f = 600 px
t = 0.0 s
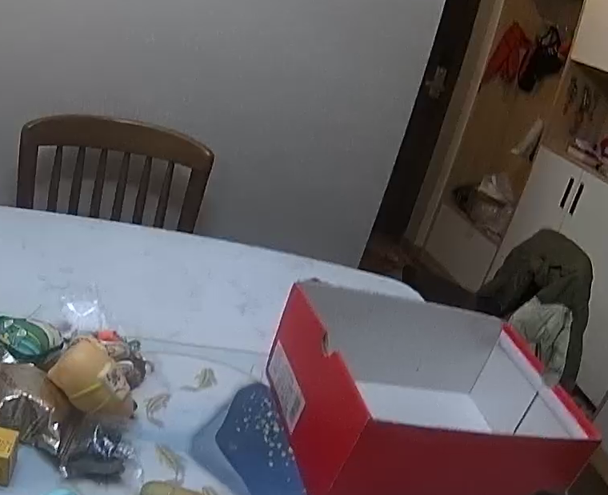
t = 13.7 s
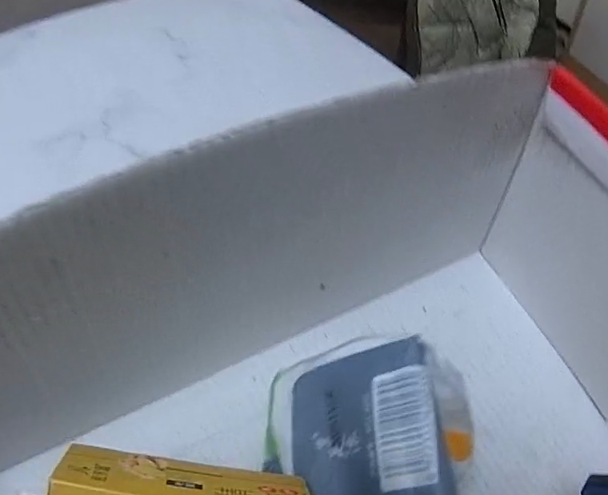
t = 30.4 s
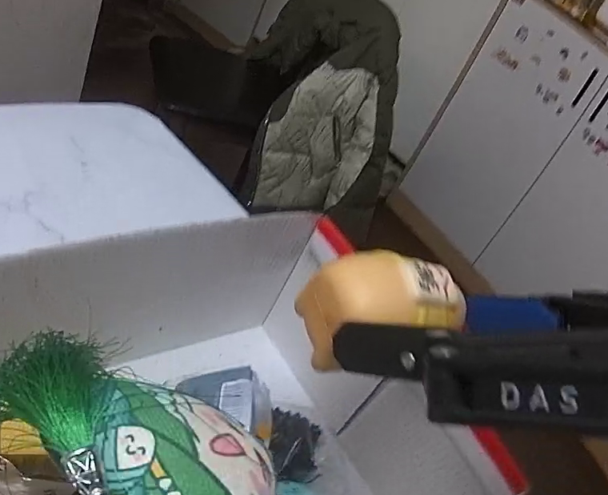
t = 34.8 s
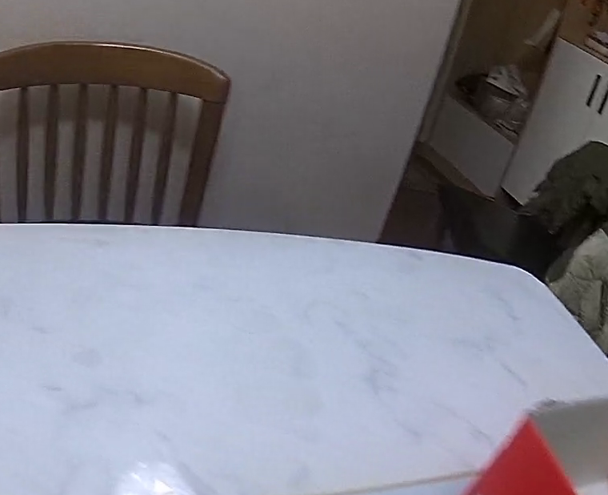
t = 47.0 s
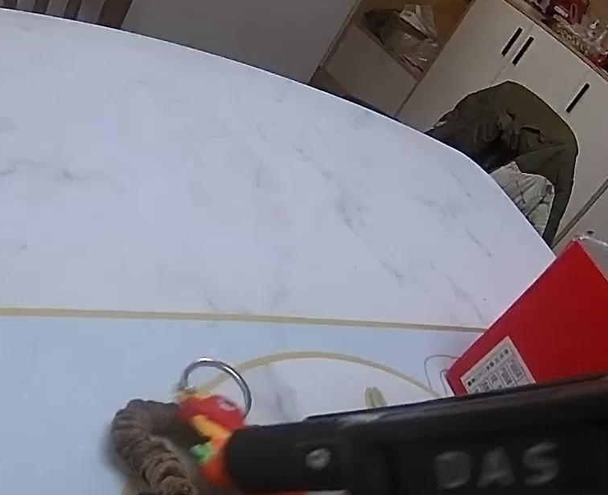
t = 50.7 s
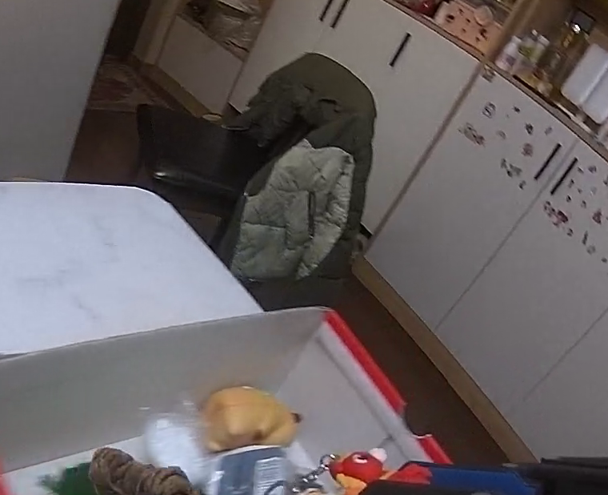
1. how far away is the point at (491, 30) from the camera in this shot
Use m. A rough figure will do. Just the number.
2.1
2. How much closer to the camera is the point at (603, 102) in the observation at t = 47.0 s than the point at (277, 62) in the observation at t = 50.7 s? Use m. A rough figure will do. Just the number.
0.5
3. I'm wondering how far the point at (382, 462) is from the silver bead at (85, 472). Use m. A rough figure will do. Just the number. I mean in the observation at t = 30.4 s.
0.3
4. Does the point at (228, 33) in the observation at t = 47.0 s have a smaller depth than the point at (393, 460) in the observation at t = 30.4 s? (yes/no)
No
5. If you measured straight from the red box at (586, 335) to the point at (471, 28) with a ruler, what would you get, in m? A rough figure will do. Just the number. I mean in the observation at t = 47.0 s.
2.5
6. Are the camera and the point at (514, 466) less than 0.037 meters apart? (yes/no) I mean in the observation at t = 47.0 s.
No
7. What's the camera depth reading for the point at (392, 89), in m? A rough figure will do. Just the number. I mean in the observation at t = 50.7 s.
2.2
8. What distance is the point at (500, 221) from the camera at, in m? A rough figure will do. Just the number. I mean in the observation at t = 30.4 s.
1.9
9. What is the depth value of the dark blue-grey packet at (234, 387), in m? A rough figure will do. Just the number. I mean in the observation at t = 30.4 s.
0.3
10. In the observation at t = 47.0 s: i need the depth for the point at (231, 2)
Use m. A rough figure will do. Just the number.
1.2
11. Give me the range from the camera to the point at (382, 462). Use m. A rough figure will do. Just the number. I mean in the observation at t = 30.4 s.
0.4
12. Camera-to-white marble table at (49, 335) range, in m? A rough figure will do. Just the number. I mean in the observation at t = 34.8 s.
0.4
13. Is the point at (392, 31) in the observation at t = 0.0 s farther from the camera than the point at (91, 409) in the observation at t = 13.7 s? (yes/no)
Yes
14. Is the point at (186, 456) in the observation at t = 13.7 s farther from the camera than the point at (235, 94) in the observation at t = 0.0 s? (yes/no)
No
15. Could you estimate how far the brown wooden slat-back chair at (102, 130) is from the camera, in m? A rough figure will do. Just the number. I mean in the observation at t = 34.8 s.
1.1
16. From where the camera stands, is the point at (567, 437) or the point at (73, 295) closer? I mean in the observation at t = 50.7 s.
point at (73, 295)
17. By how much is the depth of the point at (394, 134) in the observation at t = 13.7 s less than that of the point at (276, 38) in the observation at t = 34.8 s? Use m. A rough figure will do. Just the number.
1.0
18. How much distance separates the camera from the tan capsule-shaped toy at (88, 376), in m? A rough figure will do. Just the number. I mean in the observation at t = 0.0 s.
0.4
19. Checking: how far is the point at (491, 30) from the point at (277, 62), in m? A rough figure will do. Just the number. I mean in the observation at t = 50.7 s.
0.9
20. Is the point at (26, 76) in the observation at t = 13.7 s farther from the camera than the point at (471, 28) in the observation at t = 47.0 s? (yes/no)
No
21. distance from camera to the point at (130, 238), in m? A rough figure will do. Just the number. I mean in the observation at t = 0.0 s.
0.8
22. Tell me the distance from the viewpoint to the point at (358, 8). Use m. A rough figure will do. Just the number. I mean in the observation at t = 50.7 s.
2.2
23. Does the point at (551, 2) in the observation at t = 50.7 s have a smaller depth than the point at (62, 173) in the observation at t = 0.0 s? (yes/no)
No
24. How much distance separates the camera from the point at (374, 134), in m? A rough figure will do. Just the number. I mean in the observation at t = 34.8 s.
1.4
